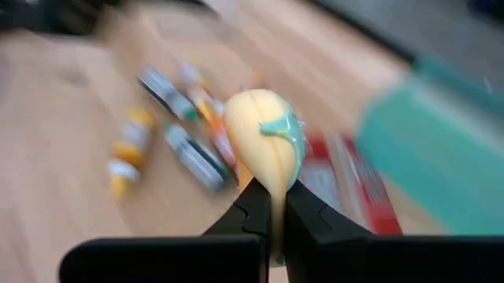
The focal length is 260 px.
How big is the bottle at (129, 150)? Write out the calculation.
True size ≈ 12.1 cm
Edges: (117, 199), (141, 108)
Apparent size = √((141 - 117)² + (199 - 108)²) = 94 px
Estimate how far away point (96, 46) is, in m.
0.47
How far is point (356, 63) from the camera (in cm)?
46.7
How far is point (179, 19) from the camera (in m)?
0.53
